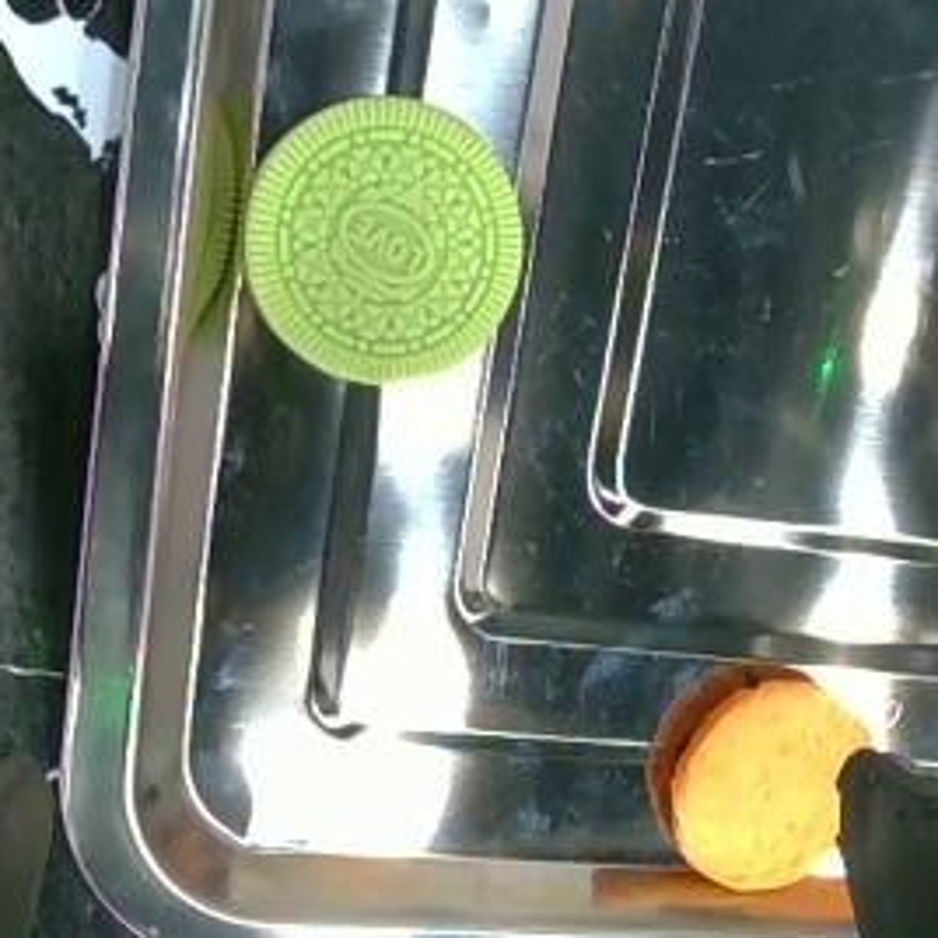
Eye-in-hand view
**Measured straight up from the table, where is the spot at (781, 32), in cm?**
approx. 0.0 cm

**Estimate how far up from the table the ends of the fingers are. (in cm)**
approx. 9.1 cm

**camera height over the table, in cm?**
approx. 22.8 cm

